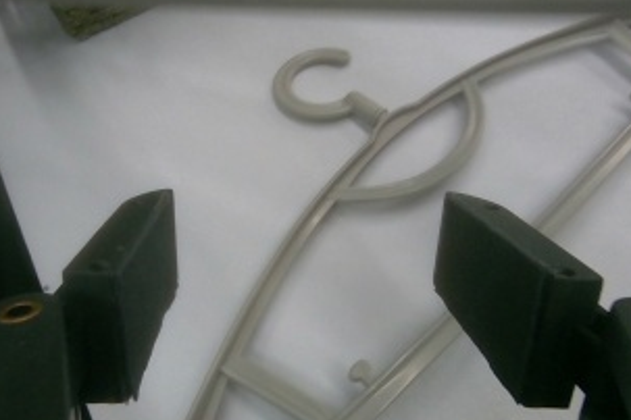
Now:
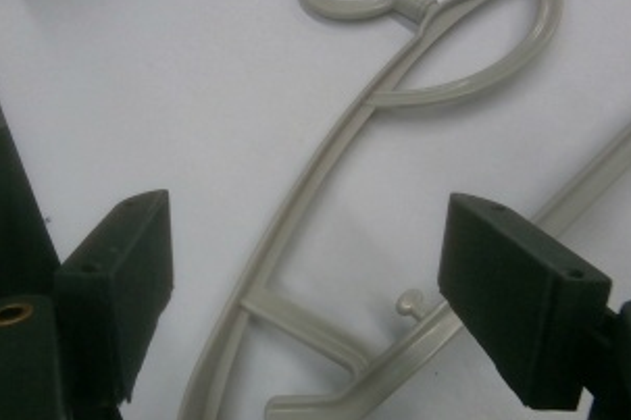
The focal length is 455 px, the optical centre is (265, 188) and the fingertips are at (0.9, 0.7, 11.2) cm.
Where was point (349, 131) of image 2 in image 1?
[314, 220]
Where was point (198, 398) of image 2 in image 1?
out of view
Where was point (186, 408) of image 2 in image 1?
out of view
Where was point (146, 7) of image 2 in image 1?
[140, 93]
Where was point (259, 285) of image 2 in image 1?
[236, 353]
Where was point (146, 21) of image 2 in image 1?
[139, 107]
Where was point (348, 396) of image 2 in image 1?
out of view
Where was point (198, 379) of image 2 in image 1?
out of view
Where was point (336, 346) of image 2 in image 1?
[300, 407]
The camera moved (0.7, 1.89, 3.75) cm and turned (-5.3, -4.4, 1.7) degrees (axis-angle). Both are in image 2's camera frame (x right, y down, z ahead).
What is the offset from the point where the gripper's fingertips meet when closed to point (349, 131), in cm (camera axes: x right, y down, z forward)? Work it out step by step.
In image 1: (314, 220)
Lens distortion: small
Without the rotation = (314, 220) rotated by (5.3, 4.4, -1.7) degrees = (350, 176)
Disparity in y = 176 − 131 = 45 px
Pixels from centre = 176 − 188 = -12 px
Depth = (focal length × move down − pixels from centre × move ahead) ÷ disparity = (455 × 1.89 − (-12) × 3.75) ÷ 45 = (859.95 − (-45)) ÷ 45 = 904.95 ÷ 45 = 20.1 cm
Right of the camera = (x − centre x) × depth ÷ focal length = (349 − 265) × 20.1 ÷ 455 = 3.7 cm
Down from the camera = (y − centre y) × depth ÷ focal length = (131 − 188) × 20.1 ÷ 455 = -2.5 cm
Offset = (right, down, depth) − fingertips = (3.7, -2.5, 20.1) − (0.9, 0.7, 11.2) = (2.8, -3.2, 8.9) cm
If I closed now, would that point be between the fingertips? no
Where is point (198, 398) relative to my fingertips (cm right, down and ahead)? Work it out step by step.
In image 1: out of view, so can't triangulate
Depth ≈ 15.4 cm
Right of the camera = (x − centre x) × depth ÷ focal length = (198 − 265) × 15.4 ÷ 455 = -2.3 cm
Down from the camera = (y − centre y) × depth ÷ focal length = (398 − 188) × 15.4 ÷ 455 = 7.1 cm
Offset = (right, down, depth) − fingertips = (-2.3, 7.1, 15.4) − (0.9, 0.7, 11.2) = (-3.2, 6.4, 4.2) cm
If I closed now, would that point be between the fingertips? no
